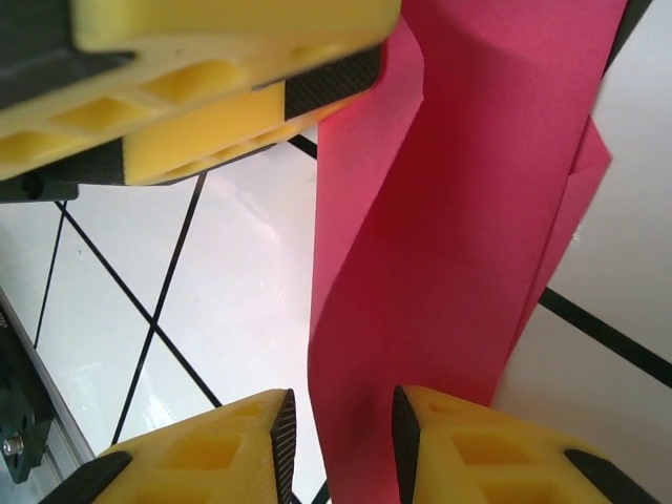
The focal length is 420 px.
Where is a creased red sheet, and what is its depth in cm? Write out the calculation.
Position in the image: (444, 231)
Edges: (316, 235), (558, 260)
Apparent size = √((558 - 316)² + (260 - 235)²) = 243 px
Real size ≈ 5.8 cm
Distance from the camera = focal length · real size / apparent size = 420 · 5.8 / 243 = 10.0 cm
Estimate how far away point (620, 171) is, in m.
0.079
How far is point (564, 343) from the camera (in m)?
0.087
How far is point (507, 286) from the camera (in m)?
0.092
